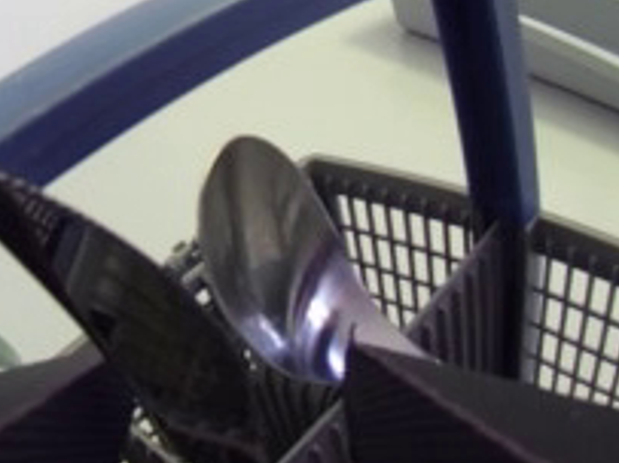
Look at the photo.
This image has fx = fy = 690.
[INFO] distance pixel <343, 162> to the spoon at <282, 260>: 3.9 inches
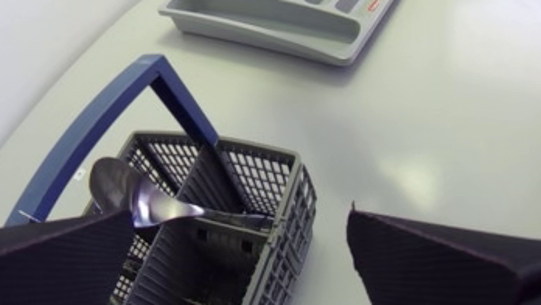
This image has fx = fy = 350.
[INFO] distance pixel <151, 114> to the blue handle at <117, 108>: 13.1 inches
